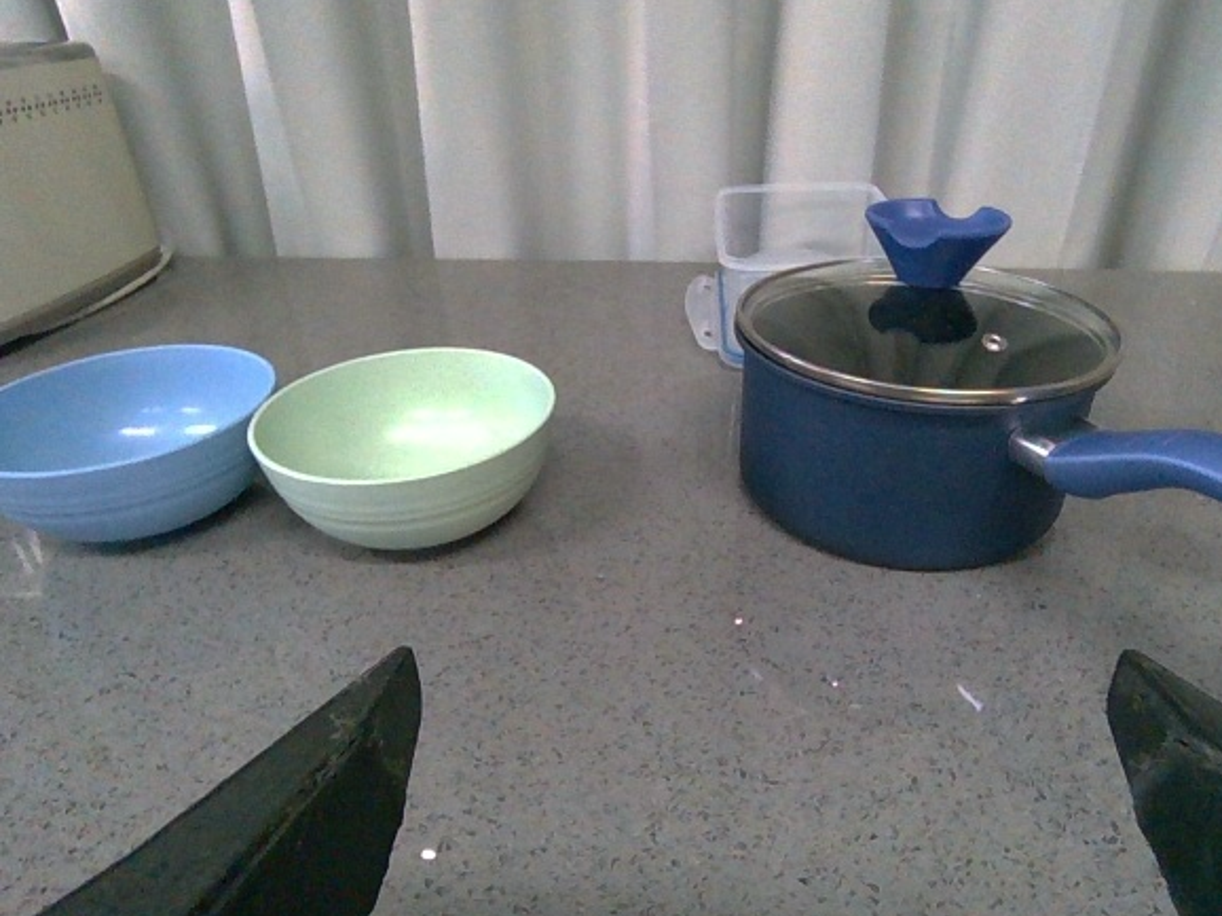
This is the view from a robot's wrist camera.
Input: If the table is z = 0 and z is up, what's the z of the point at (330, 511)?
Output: roughly 0.040 metres
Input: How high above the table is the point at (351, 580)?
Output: roughly 0.000 metres
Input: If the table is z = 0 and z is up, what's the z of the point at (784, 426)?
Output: roughly 0.055 metres
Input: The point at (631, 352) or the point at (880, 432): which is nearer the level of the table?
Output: the point at (631, 352)
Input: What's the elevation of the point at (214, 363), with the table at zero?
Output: roughly 0.050 metres
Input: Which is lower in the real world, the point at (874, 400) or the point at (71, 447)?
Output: the point at (71, 447)
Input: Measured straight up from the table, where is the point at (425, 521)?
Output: roughly 0.032 metres
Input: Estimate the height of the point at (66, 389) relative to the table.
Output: roughly 0.048 metres
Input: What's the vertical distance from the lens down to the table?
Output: roughly 0.220 metres
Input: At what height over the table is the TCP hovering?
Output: roughly 0.150 metres
